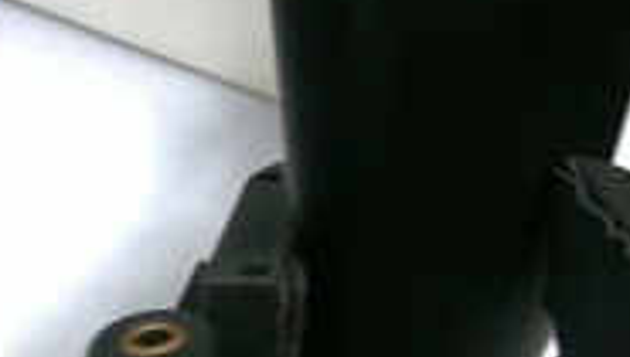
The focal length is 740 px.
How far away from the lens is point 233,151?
30.9cm

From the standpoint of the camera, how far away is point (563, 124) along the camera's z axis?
0.348ft

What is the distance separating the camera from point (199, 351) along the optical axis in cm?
7.0

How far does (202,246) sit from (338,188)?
20.2 centimetres

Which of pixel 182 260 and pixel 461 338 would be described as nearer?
pixel 461 338

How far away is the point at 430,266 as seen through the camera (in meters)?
0.087

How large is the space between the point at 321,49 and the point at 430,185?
2.0 centimetres

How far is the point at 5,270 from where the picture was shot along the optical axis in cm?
26.0

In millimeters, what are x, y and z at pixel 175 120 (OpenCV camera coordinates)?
(-58, -24, 318)

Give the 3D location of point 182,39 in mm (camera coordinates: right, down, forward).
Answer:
(-56, -60, 325)

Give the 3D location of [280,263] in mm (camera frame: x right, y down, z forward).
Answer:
(-4, 9, 81)

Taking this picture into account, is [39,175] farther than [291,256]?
Yes

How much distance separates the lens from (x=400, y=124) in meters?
0.075

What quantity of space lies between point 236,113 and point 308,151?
0.250 metres

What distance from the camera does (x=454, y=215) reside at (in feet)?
0.288

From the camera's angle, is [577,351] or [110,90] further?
[110,90]

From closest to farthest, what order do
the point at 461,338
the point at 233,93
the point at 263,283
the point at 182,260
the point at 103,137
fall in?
1. the point at 263,283
2. the point at 461,338
3. the point at 182,260
4. the point at 103,137
5. the point at 233,93

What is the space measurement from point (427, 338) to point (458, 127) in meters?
0.027

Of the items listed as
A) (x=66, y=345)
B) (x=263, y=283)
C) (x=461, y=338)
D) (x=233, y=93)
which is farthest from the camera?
(x=233, y=93)

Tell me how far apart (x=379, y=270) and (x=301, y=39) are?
0.027 m

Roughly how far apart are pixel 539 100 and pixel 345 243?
33mm

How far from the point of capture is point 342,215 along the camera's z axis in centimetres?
8.1

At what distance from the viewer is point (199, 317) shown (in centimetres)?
7.5
